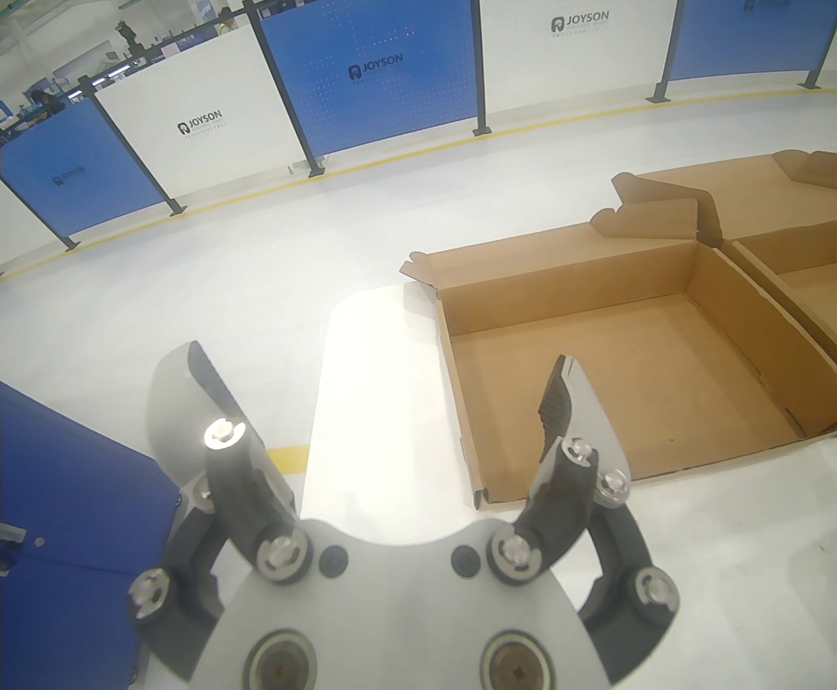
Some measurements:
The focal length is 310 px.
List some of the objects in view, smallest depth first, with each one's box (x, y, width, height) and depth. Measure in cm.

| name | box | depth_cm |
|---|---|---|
| open cardboard box | [401, 199, 436, 303] | 31.8 |
| black barrier post | [243, 0, 82, 177] | 190.2 |
| white barrier panel | [481, 0, 195, 112] | 213.5 |
| blue barrier panel | [263, 0, 214, 156] | 220.7 |
| white barrier panel | [97, 26, 207, 171] | 236.0 |
| black barrier post | [646, 0, 40, 103] | 242.2 |
| black barrier post | [471, 0, 21, 137] | 256.2 |

